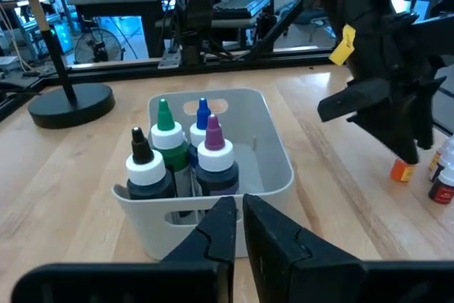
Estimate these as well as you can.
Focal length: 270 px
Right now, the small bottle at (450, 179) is 27.5 centimeters from the gripper tips.
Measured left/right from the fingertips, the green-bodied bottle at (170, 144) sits 4.6 centimeters to the left.
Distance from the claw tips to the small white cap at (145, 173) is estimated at 10.6 centimeters.
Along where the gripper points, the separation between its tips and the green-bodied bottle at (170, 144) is 13.2 centimeters.
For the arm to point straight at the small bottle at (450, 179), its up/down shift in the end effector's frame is 5.9 centimeters down.
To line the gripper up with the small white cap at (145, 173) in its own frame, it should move 5.8 centimeters to the left and 2.6 centimeters down.
